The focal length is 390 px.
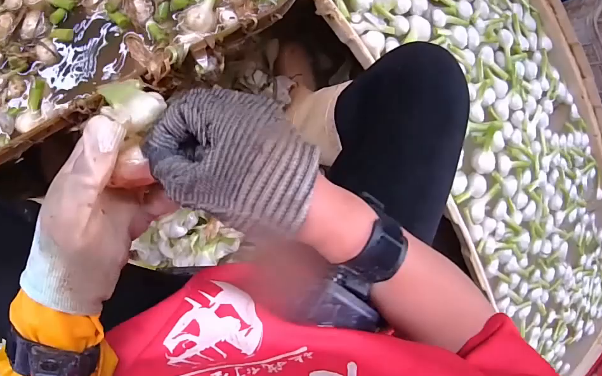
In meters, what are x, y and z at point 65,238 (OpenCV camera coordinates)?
(-0.138, 0.032, 0.201)

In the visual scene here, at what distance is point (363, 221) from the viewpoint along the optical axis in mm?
262

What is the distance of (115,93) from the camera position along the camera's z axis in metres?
0.239

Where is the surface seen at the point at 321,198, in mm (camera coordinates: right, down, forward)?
(14, 7, 262)

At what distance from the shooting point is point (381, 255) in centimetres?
26.0

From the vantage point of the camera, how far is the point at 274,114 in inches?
9.17

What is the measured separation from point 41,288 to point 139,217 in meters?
0.095

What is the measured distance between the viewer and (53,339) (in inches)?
8.45

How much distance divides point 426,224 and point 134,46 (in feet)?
1.546

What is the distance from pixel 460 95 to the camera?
17.20 inches

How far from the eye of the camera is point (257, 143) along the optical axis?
221 millimetres

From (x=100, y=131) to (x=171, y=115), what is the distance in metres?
0.047

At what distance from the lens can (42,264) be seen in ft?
0.666

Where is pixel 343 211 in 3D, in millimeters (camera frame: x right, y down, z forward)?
(29, 16, 261)

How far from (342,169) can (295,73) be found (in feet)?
1.225

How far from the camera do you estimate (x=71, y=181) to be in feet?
0.676

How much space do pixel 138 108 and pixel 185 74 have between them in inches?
10.80

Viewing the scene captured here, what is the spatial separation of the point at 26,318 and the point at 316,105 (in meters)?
0.553
